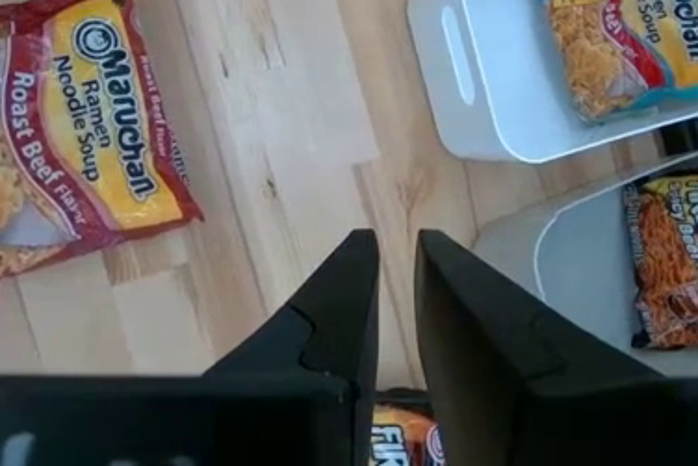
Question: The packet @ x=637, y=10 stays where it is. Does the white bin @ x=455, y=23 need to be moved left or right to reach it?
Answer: Right

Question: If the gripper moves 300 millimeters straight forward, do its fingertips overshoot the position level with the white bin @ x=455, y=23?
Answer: Yes

